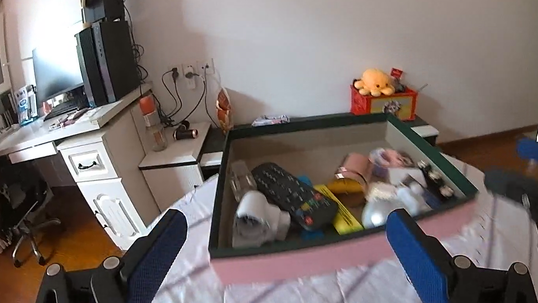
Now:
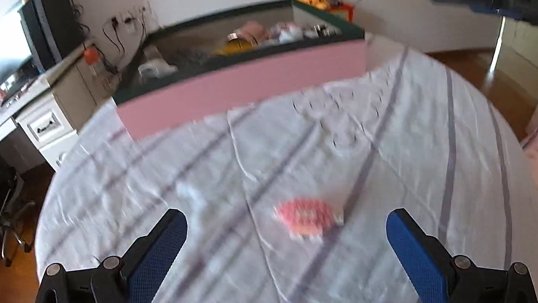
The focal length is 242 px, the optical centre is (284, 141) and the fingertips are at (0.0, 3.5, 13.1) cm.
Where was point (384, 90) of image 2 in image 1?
[481, 250]
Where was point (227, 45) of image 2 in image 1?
[333, 183]
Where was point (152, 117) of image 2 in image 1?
[255, 274]
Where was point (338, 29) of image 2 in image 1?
[452, 182]
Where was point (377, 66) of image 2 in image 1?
[473, 218]
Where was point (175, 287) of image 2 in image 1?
out of view
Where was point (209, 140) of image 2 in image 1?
out of view
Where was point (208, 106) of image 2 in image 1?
[320, 270]
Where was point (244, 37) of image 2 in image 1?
[351, 176]
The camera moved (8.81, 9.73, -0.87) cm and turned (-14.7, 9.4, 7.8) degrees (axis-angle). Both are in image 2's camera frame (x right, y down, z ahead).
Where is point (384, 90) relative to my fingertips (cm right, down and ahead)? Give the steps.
Match in image 1: (481, 250)
Lens distortion: too large to triangulate
Depth: about 24.7 cm
Right of the camera: about 11.0 cm
Down from the camera: about -5.6 cm
From the fingertips = (right, down, depth) - fingertips = (11.0, -5.6, 24.7) - (0.0, 3.5, 13.1) = (11.0, -9.1, 11.6) cm
Would closing now pinch that exact spot? no
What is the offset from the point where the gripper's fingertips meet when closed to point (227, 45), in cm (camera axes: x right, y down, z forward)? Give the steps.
Match in image 1: (333, 183)
Lens distortion: too large to triangulate
Depth: about 29.1 cm
Right of the camera: about -7.4 cm
Down from the camera: about -12.4 cm
From the fingertips = (right, down, depth) - fingertips = (-7.4, -12.4, 29.1) - (0.0, 3.5, 13.1) = (-7.4, -15.9, 16.0) cm
Would closing now pinch that exact spot? no
